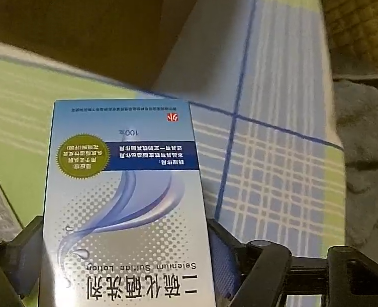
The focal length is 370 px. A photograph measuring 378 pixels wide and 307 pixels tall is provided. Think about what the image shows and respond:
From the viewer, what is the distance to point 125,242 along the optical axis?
0.122 meters

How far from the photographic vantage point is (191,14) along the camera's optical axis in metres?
0.337

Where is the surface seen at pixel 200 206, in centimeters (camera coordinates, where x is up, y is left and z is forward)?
(-1.9, -0.4, 13.4)

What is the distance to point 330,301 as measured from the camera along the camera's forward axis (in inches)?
2.73

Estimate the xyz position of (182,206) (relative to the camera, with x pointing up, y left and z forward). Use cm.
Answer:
(-1.9, 0.2, 13.2)

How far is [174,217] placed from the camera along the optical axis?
0.425 feet

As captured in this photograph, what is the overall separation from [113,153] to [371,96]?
537 millimetres

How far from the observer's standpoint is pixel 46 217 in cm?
12.2

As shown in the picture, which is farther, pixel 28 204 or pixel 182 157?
pixel 28 204

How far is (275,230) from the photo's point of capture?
23.2cm

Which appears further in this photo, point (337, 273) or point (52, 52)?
point (52, 52)

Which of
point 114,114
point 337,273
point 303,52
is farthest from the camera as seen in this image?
point 303,52

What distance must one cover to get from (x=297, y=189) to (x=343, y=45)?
480mm

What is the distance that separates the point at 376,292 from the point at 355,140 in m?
0.516

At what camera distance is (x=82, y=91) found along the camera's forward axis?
26.8cm

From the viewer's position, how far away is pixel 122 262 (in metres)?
0.118

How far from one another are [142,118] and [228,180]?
0.111 meters
